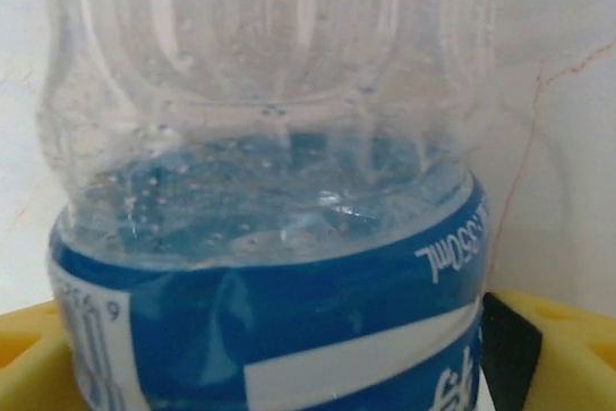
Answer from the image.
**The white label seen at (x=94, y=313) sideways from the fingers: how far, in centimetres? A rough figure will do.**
Taken left-right from the claw, the white label seen at (x=94, y=313) is located 3 cm left.

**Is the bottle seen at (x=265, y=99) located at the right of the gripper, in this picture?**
no

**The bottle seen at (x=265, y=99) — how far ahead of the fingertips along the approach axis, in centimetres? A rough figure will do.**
The forward distance from the fingertips along the tool axis to the bottle seen at (x=265, y=99) is 3 cm.

